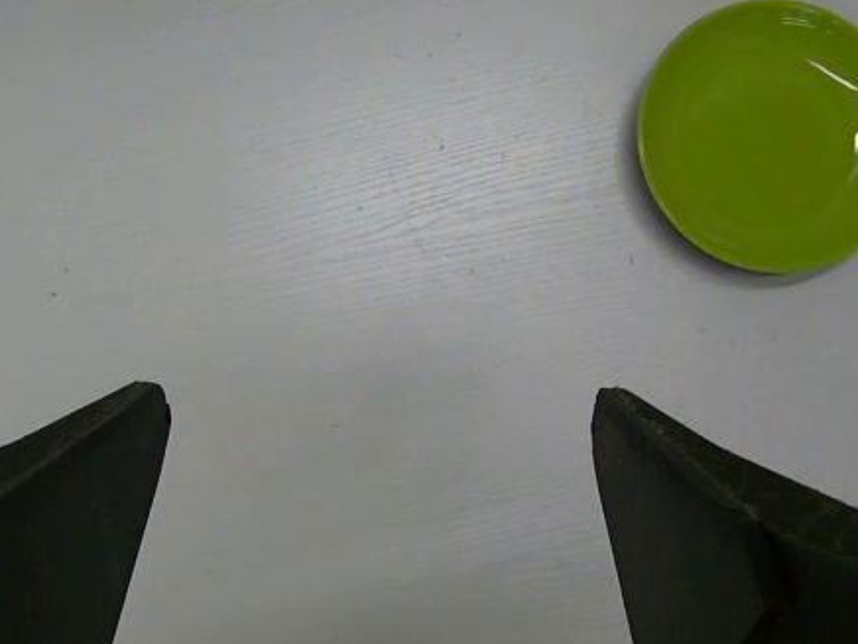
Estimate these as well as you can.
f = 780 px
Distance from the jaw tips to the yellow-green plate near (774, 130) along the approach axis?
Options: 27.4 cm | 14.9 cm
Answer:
27.4 cm
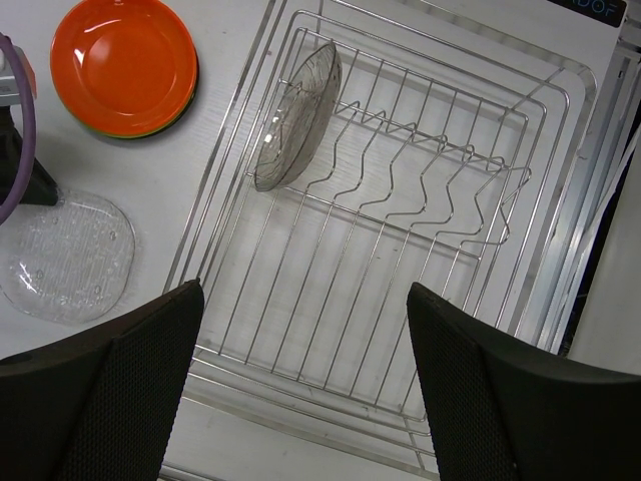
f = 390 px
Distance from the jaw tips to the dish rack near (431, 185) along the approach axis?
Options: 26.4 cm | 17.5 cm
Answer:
26.4 cm
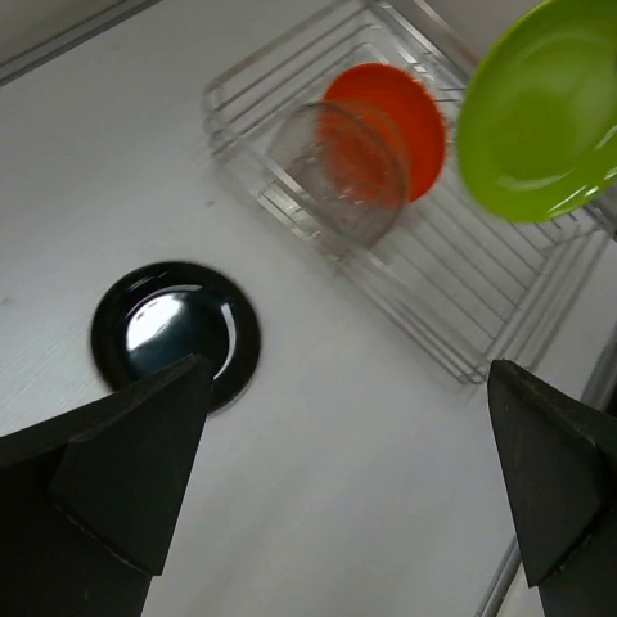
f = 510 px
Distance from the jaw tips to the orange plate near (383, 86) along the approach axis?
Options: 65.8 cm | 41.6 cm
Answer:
41.6 cm
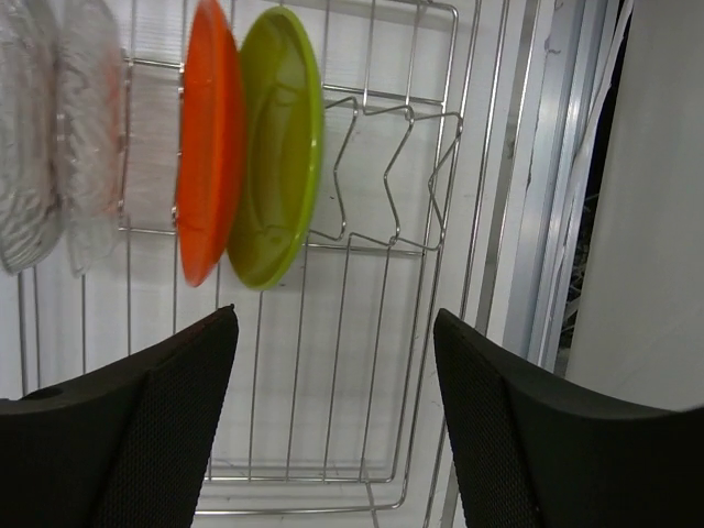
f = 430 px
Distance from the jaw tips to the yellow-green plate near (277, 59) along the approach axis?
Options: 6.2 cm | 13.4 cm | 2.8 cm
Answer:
13.4 cm
